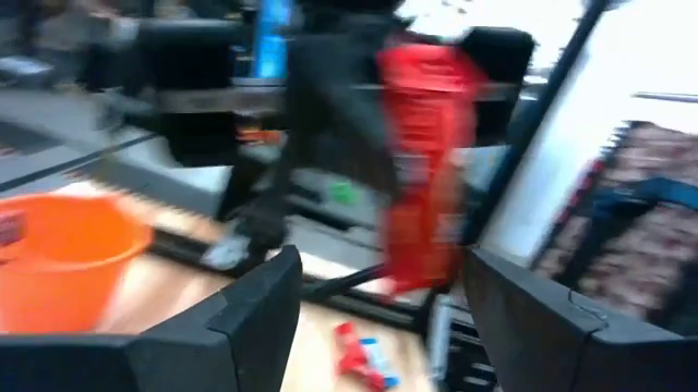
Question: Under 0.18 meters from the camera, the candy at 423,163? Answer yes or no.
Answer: yes

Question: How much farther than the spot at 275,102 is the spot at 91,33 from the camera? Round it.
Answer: approximately 3.9 meters

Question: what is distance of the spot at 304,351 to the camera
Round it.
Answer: approximately 0.6 meters

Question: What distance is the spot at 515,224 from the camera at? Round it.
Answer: approximately 3.8 meters

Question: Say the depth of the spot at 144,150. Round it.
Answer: approximately 3.2 meters

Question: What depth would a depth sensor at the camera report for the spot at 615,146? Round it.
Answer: approximately 2.6 meters

